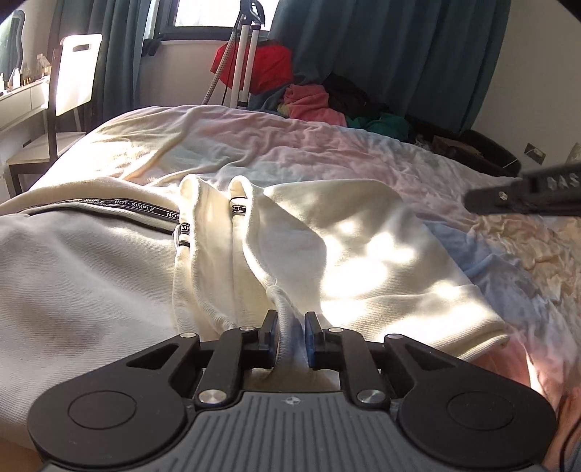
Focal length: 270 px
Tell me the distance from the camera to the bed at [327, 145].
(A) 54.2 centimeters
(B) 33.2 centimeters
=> (A) 54.2 centimeters
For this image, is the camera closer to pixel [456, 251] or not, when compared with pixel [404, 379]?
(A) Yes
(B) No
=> (B) No
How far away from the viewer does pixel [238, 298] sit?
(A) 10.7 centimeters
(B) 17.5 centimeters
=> (B) 17.5 centimeters
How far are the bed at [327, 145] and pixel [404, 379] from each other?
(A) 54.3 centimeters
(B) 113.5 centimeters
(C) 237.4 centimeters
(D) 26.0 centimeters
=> (A) 54.3 centimeters
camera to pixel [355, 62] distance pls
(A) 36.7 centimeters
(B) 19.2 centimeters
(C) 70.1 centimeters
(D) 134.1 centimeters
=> (D) 134.1 centimeters
